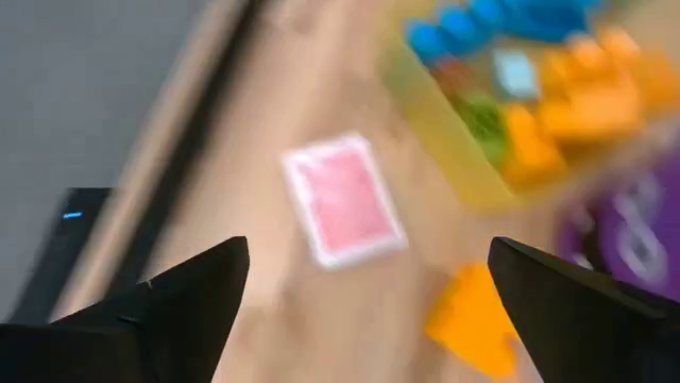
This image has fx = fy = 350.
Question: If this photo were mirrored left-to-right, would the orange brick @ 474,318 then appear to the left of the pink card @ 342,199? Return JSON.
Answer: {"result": "yes"}

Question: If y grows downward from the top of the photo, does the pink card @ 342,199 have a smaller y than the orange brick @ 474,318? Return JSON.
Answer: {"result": "yes"}

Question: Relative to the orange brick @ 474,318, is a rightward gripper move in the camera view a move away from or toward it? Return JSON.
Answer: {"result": "toward"}

